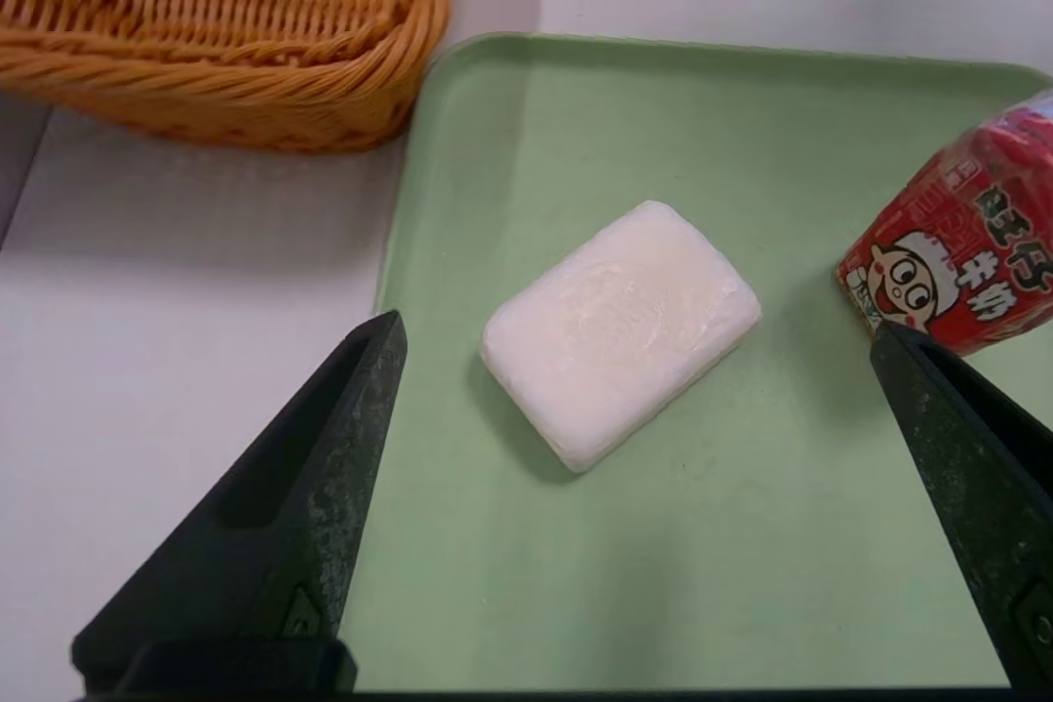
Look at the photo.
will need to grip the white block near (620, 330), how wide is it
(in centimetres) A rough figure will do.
6 cm

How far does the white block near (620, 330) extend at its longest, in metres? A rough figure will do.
0.08 m

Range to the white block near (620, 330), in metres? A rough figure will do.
0.21 m

